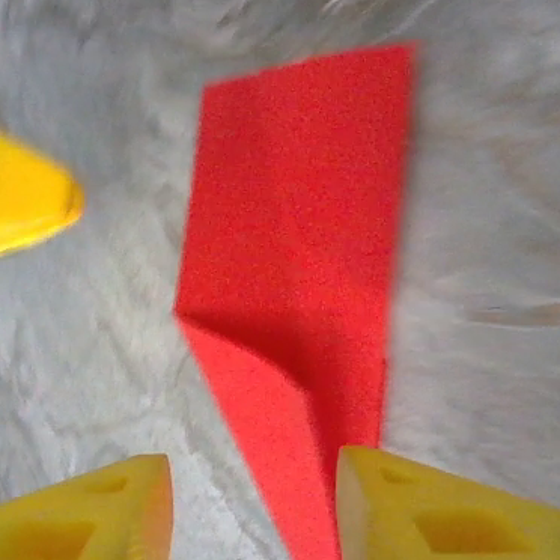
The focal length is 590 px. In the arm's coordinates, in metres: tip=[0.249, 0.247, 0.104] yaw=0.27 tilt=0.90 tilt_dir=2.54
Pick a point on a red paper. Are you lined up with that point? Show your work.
Red paper: pixel (298, 173)
Where the gripper would land, going straight down: (463, 429)
Gap right in the picture ≈ -0.048 m
Gap up in the picture ≈ 0.084 m
Picture right, in the arm's axes = (cos(yaw), sin(yaw)) = (cos(0.27), sin(0.27)) = (0.964, 0.267)
Picture up, in the arm's axes = (-sin(yaw), cos(yaw)) = (-0.267, 0.964)
Move = gap right × picture right + gap up × picture up = -0.048 × (0.964, 0.267) + 0.084 × (-0.267, 0.964) = (-0.069, 0.068) m
Goal = tip + move = (0.249, 0.247) + (-0.069, 0.068) = (0.180, 0.315) m
Length of the move = √((-0.069)² + 0.068²) = 0.097 m
Lined up (within 0.02 m)? 0.097 ≥ 0.02, so no
